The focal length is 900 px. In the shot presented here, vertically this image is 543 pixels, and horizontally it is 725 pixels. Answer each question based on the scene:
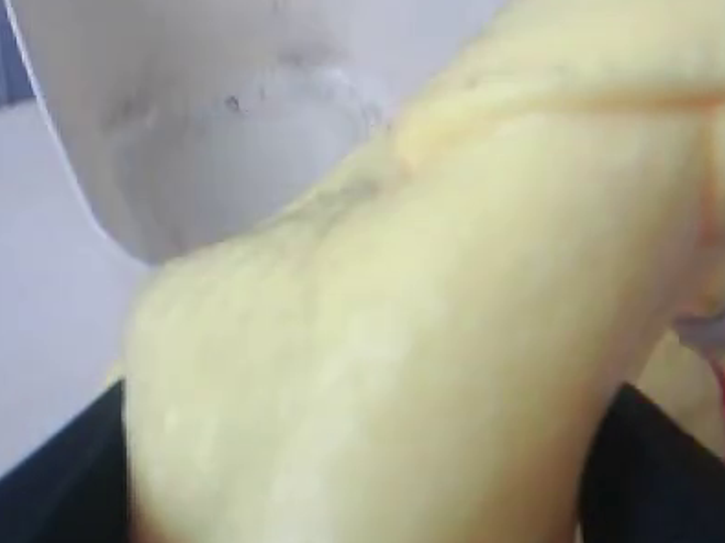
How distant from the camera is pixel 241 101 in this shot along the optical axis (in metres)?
0.484

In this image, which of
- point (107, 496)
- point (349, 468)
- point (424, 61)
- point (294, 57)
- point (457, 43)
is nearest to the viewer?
point (349, 468)

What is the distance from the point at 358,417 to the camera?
0.240 feet

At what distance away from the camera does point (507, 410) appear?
77 millimetres

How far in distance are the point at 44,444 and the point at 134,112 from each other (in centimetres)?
38.9

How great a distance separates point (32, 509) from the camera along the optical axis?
8.5 centimetres

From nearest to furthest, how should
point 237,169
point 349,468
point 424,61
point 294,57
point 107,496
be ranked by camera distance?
point 349,468 < point 107,496 < point 424,61 < point 237,169 < point 294,57

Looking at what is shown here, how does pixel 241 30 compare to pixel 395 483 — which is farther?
pixel 241 30

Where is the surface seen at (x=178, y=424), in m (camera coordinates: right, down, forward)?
(-0.016, 0.013, 0.080)

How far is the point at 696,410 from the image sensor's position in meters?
0.318

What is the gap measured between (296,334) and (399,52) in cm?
38.1

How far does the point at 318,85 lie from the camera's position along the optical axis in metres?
0.493

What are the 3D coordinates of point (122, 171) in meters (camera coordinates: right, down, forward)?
(-0.121, -0.051, 0.454)

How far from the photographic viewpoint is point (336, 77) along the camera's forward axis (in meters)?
0.493

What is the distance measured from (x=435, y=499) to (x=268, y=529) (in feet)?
0.043

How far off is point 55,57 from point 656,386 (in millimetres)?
268

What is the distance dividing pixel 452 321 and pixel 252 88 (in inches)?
16.92

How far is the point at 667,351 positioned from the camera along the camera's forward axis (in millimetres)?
324

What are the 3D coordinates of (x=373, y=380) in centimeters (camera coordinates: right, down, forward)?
(0.1, 0.9, 7.4)

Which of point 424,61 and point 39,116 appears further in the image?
point 39,116

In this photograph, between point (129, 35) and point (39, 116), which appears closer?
point (129, 35)

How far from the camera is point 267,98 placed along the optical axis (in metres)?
0.487

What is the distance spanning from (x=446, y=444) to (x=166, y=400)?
0.084 feet
